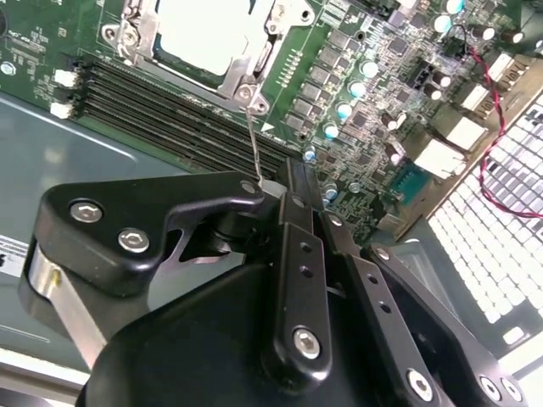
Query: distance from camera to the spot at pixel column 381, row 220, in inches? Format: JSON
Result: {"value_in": 8.5}
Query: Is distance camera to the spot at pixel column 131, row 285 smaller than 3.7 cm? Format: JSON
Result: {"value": false}
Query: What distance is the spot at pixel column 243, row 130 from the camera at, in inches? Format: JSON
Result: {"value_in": 8.4}
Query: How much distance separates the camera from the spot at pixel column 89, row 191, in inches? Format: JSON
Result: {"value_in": 3.1}
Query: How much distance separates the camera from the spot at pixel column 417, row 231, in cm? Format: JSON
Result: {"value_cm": 20.6}
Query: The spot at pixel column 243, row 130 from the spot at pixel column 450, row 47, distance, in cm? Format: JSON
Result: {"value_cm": 12.6}
